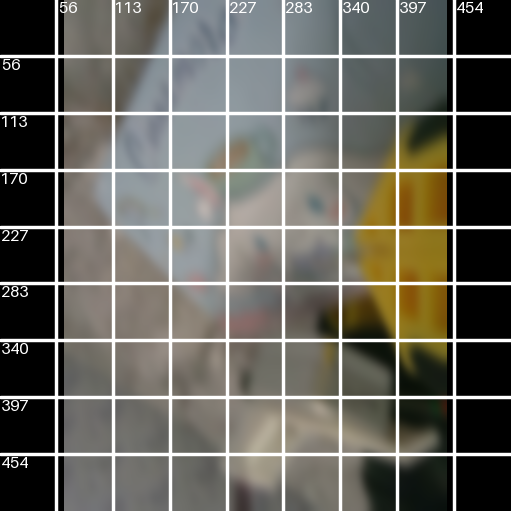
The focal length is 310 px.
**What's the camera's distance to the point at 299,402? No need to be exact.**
About 10 cm

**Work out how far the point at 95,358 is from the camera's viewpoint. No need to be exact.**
About 56 cm

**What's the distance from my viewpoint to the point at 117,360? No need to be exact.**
About 53 cm

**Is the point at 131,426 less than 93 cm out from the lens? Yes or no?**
Yes

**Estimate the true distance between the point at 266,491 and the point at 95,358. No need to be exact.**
About 41 cm

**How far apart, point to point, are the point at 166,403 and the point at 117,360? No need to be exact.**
About 12 cm

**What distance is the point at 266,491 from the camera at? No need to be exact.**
About 58 cm

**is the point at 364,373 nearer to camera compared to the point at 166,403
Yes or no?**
Yes

